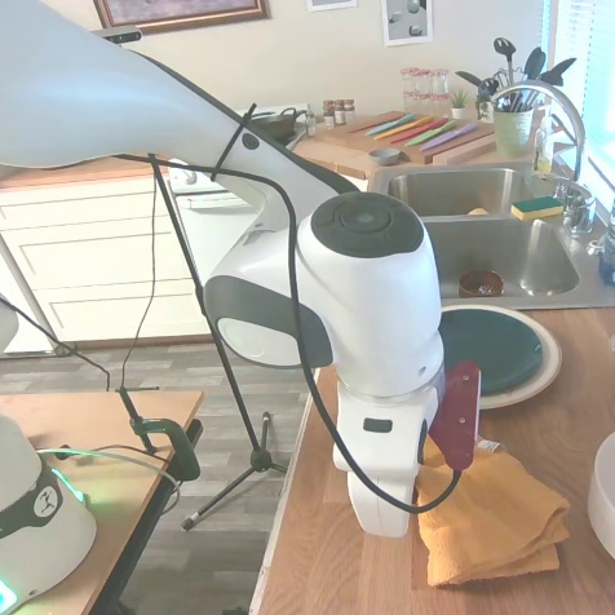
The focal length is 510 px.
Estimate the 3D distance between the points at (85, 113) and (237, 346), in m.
0.187
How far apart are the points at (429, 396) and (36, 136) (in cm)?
32.2
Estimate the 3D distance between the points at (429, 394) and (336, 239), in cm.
15.0
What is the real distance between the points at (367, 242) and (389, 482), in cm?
18.7
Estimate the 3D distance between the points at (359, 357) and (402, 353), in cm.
3.0
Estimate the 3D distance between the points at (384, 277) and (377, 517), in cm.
20.2
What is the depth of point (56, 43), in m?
0.319
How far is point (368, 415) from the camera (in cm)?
38.6
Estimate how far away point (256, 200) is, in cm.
44.7
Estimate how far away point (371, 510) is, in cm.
39.3
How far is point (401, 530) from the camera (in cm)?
40.1
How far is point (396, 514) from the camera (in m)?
0.389
